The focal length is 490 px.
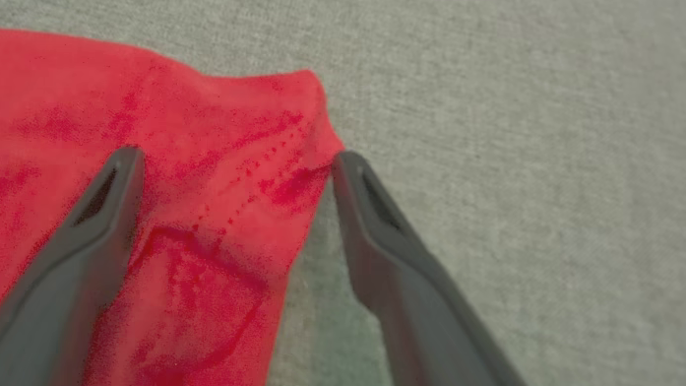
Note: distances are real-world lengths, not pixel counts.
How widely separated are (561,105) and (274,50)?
0.277 ft

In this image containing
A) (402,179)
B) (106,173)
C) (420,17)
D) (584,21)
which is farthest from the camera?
(584,21)

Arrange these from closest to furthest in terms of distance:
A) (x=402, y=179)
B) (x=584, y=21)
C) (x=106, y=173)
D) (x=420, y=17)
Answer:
1. (x=106, y=173)
2. (x=402, y=179)
3. (x=420, y=17)
4. (x=584, y=21)

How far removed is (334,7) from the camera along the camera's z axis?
14.2cm

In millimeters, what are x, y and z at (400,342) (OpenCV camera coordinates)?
(8, 22, 78)

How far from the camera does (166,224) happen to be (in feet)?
0.309

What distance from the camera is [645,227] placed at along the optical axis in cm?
14.1

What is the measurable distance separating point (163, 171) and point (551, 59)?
0.403 ft

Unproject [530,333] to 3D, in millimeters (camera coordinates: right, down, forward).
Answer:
(40, 30, 119)

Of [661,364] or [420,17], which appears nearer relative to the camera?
[661,364]

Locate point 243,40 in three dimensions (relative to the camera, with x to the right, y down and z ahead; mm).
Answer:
(-27, -42, 126)

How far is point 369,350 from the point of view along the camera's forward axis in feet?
0.347

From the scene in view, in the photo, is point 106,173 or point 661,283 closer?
point 106,173

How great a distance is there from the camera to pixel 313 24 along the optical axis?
13.7 cm

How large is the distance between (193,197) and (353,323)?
1.68 inches

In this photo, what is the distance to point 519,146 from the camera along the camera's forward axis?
140 millimetres

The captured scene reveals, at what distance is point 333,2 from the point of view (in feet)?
0.469

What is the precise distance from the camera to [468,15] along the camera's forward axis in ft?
0.517

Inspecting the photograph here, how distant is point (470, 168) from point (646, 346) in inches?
2.13

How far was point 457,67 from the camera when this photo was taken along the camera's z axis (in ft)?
0.477

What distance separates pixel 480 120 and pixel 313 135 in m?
0.053

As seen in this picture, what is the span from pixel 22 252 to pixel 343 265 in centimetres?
6.7

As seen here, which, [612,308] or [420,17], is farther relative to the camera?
[420,17]
